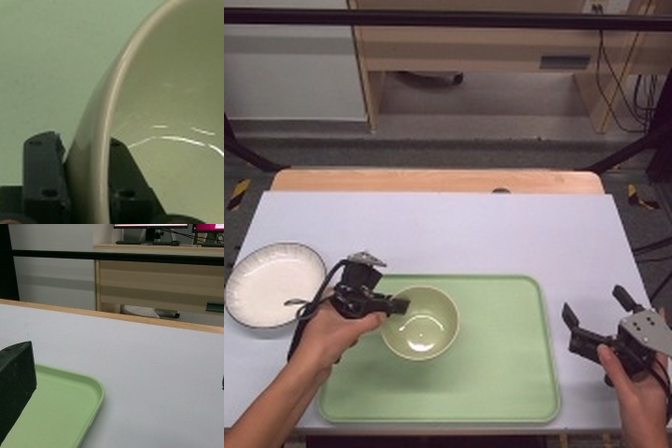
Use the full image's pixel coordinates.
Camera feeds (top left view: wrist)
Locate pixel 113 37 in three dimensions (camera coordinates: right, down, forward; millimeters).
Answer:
(0, -40, 220)

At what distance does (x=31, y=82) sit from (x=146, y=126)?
0.060m

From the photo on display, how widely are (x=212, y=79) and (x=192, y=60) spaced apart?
1.6 centimetres

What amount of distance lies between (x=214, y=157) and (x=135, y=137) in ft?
0.120

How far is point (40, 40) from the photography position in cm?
19.5

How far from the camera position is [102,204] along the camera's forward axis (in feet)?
0.240

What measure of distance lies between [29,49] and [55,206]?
129 mm

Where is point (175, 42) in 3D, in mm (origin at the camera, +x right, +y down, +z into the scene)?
(17, -20, 122)

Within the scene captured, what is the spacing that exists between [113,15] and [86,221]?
0.169 m

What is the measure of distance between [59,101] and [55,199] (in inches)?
4.54

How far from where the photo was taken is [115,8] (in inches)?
9.06

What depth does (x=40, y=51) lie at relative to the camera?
0.193m

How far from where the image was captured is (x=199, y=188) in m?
0.164

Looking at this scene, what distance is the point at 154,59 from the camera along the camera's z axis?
0.402 ft

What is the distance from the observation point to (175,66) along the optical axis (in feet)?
0.441

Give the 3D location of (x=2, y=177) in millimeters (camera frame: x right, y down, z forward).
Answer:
(-45, 27, 156)

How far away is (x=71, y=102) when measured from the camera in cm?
18.9

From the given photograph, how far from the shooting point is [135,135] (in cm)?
15.3
